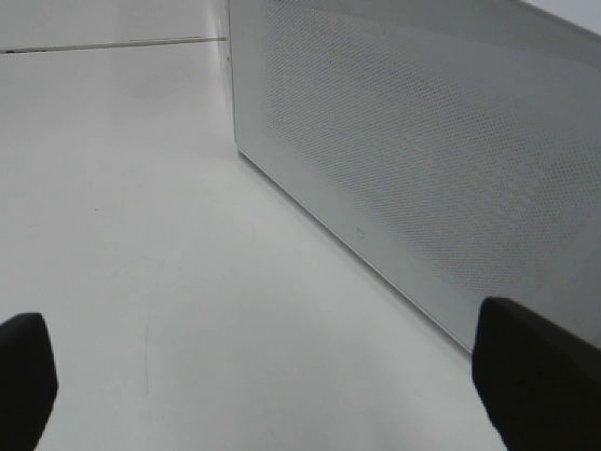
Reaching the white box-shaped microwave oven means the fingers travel 10.4 centimetres right, 1.9 centimetres up and 21.1 centimetres forward.
